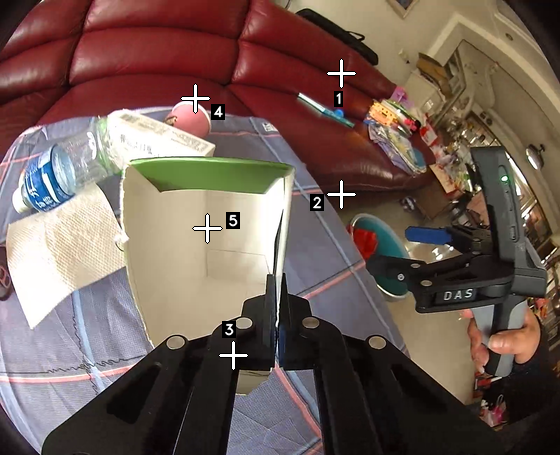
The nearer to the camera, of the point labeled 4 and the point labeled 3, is the point labeled 3.
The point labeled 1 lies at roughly 105 cm from the camera.
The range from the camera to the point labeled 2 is 84 cm.
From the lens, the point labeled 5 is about 16 cm away.
